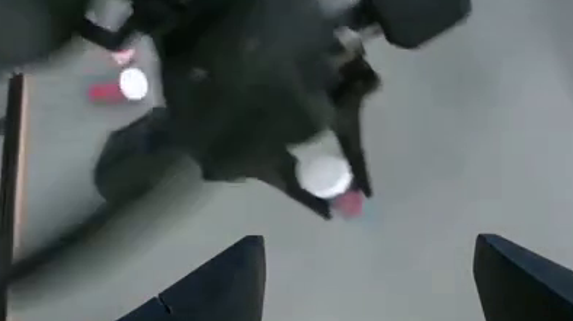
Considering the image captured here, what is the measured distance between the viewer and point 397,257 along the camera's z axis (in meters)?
0.299

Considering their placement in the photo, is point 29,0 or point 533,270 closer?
point 533,270

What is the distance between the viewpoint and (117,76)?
1.502 ft

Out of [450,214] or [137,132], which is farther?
[450,214]

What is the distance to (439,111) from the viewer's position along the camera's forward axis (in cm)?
32.6

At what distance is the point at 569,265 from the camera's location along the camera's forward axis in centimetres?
25.9

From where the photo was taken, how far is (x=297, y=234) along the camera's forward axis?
33.2cm

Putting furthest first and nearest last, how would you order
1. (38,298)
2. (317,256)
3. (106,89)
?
(106,89) > (38,298) > (317,256)

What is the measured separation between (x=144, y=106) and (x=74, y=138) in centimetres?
7.5

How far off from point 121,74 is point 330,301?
261 mm

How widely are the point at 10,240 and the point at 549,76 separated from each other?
45.7 centimetres

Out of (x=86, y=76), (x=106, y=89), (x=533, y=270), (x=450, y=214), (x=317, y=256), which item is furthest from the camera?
(x=86, y=76)

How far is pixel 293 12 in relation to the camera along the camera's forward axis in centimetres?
16.2

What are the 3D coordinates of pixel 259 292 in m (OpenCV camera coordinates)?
(-0.005, 0.027, 0.095)

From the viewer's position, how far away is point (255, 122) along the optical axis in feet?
0.535

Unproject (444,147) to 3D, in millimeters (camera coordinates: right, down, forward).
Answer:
(109, -9, 315)

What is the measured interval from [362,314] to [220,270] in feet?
0.759

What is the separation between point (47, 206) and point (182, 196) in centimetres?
13.8

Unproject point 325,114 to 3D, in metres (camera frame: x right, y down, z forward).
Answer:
(0.014, -0.016, 0.165)

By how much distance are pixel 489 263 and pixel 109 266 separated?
0.345 metres

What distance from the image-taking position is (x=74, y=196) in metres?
0.425

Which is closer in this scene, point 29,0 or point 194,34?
point 29,0

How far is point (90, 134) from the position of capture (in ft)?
1.462
